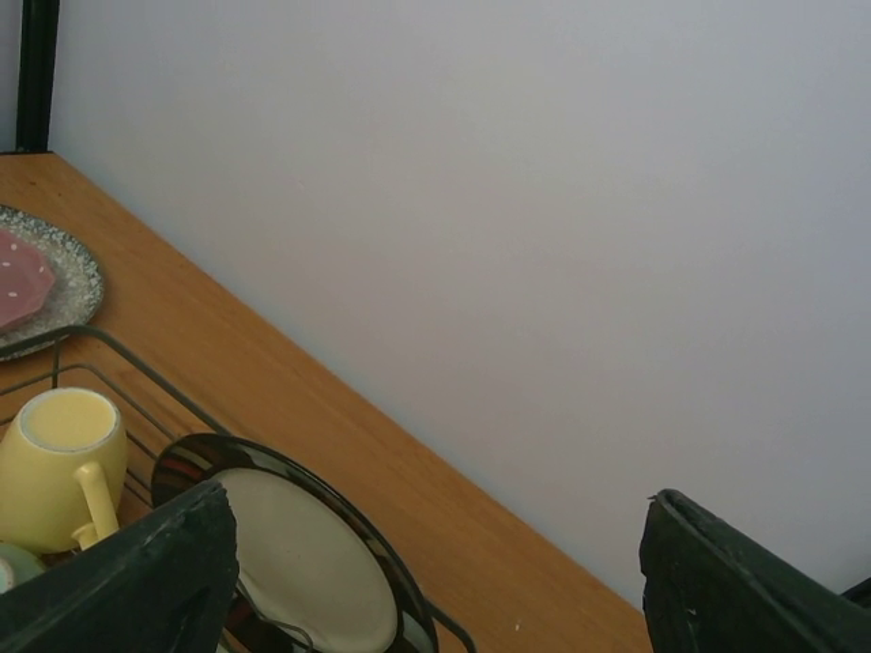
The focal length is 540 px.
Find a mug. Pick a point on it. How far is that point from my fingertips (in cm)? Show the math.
Where the fingertips would meet: pixel (443, 505), depth ~ 9.6 cm
Mug: pixel (61, 463), depth ~ 33.5 cm
Forward = object depth - fingertip depth = 33.5 - 9.6 = 23.9 cm
Right of the fingertips ~ -23.9 cm
Down from the fingertips ~ 5.6 cm
Straight-line distance = sqrt(forward**2 + right**2 + down**2) = sqrt(23.9**2 + (-23.9)**2 + 5.6**2) = 34.3 cm
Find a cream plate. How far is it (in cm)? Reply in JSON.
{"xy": [305, 566], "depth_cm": 34.6}
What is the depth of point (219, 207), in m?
0.700
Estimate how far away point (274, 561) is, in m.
0.358
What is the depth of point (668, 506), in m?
0.086
